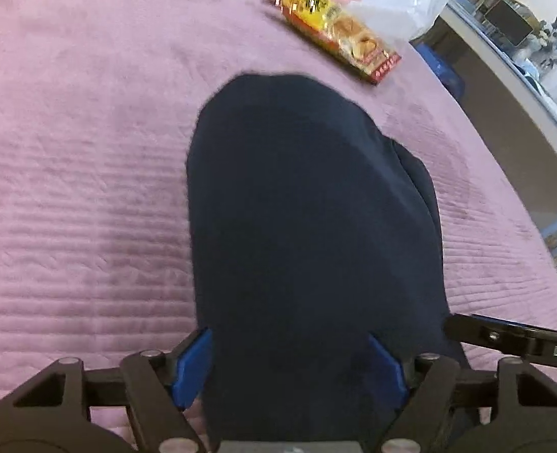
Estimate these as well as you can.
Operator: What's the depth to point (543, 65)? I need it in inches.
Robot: approx. 65.0 inches
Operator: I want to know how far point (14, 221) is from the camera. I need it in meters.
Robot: approx. 0.199 meters
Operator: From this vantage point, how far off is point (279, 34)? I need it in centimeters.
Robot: approx. 56.5 centimeters
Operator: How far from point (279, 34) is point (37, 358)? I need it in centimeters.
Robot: approx. 56.7 centimeters
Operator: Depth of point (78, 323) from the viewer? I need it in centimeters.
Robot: approx. 18.9 centimeters
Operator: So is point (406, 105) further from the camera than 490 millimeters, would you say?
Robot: yep
